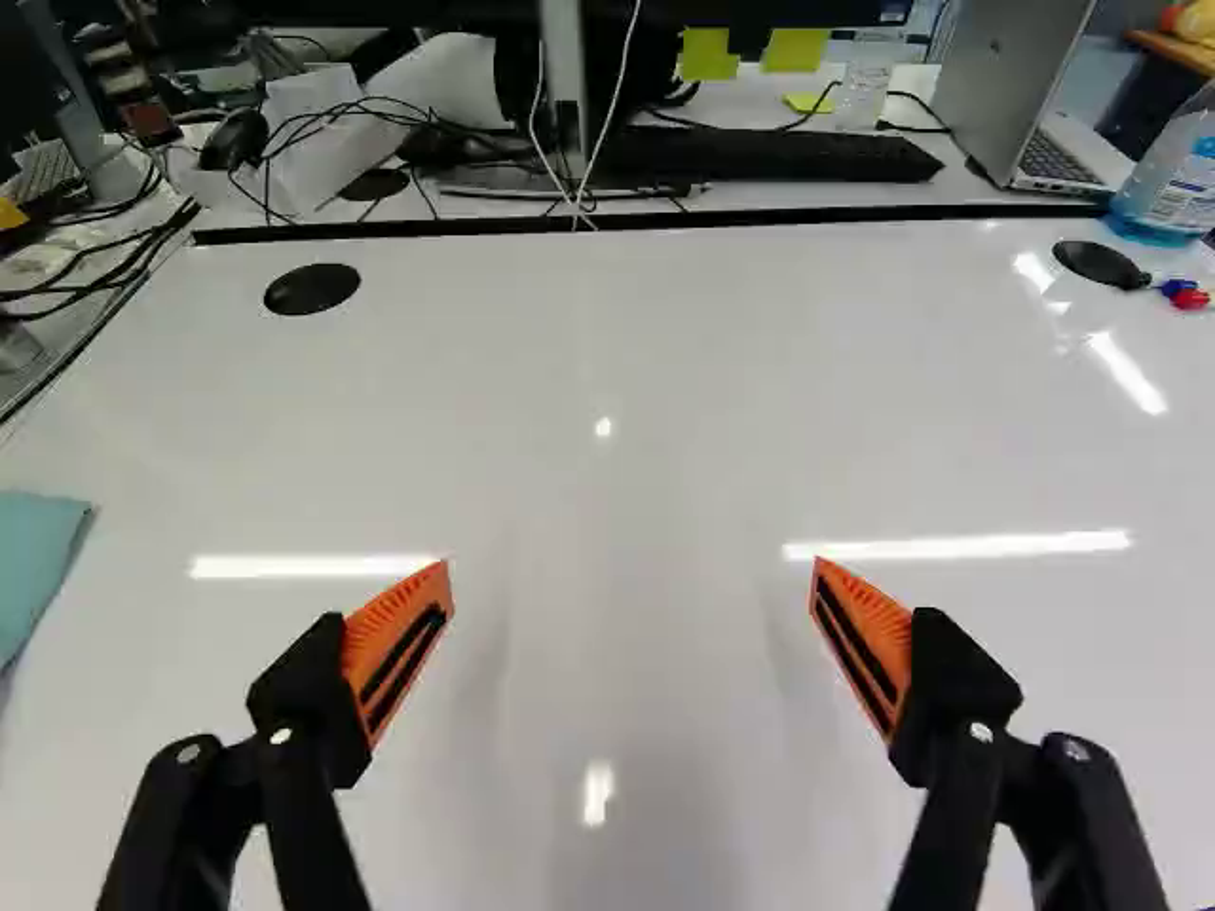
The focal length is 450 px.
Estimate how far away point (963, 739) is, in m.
0.102
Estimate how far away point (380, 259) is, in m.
0.473
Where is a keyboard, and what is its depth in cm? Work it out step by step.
Pixel: (648, 152)
Edge pixels: (600, 154), (929, 154)
Size in pixels = 929 − 600 = 329 px
Real size ≈ 41.3 cm
Depth = focal length × real size ÷ size in pixels = 450 × 41.3 ÷ 329 = 56.5 cm
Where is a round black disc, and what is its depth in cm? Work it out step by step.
Pixel: (310, 289)
Edge pixels: (266, 289), (355, 289)
Size in pixels = 355 − 266 = 89 px
Real size ≈ 8.9 cm
Depth = focal length × real size ÷ size in pixels = 450 × 8.9 ÷ 89 = 45.0 cm
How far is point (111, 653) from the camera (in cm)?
22.7
